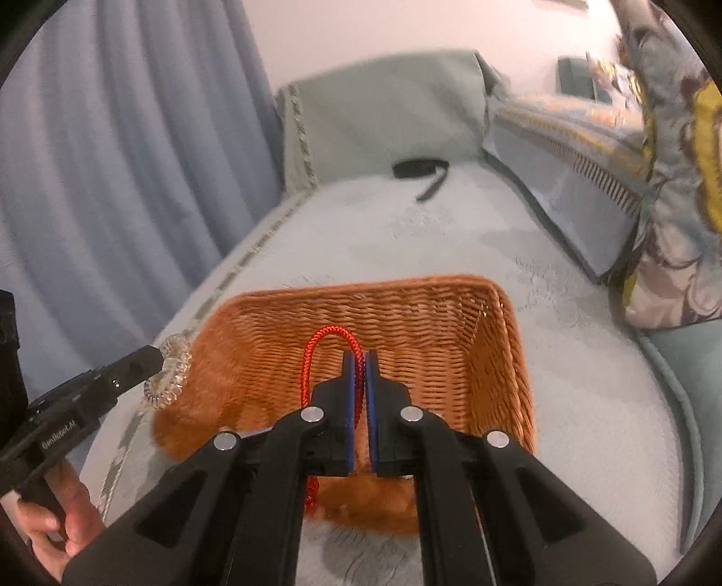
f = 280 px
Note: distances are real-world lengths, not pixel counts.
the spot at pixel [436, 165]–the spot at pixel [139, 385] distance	0.932 m
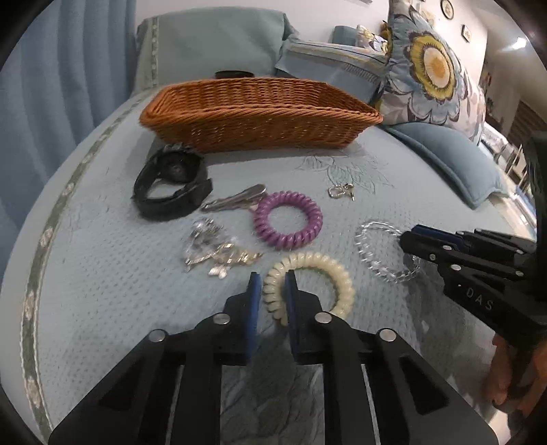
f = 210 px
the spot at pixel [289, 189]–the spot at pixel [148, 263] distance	0.134 m
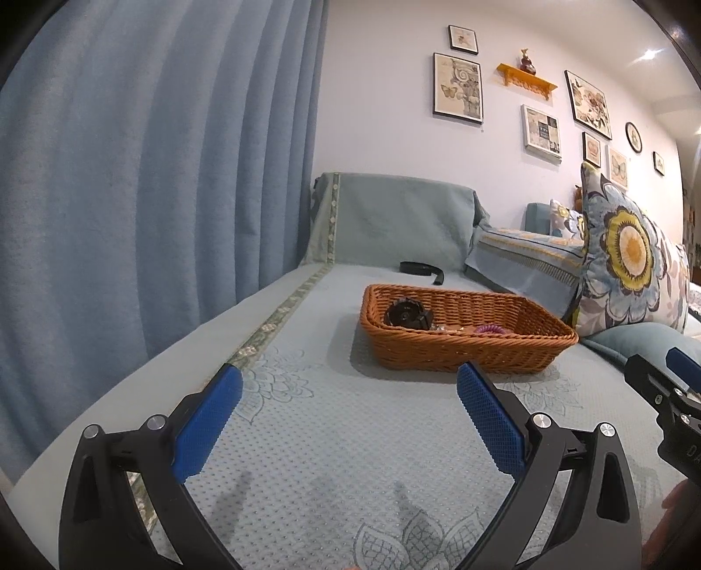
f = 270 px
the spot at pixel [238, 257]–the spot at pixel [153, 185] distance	0.382 m
